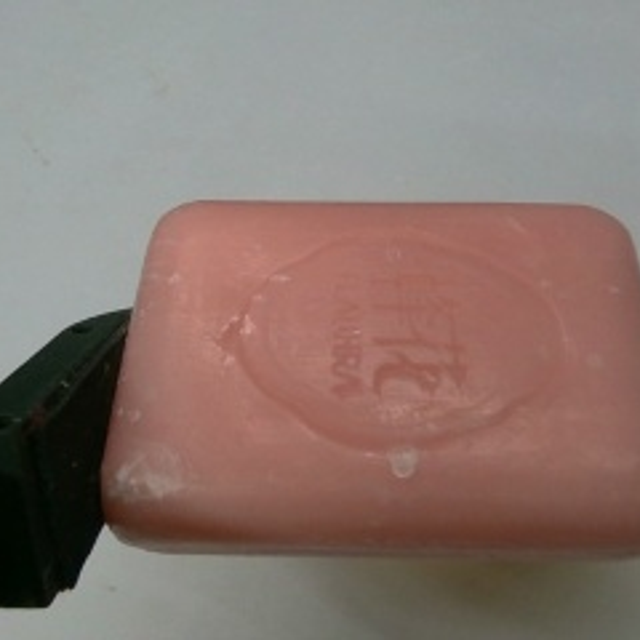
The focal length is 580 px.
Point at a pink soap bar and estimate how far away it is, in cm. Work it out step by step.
Location: (396, 385)
Edge pixels: (399, 552), (403, 205)
Size in pixels = sqrt((403 - 399)**2 + (552 - 205)**2) = 347 px
Physical size ~ 4.9 cm
Depth = focal length * physical size / size in pixels = 580 * 4.9 / 347 = 8.2 cm
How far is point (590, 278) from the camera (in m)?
0.083
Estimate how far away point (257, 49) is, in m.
0.310
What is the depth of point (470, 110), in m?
0.260
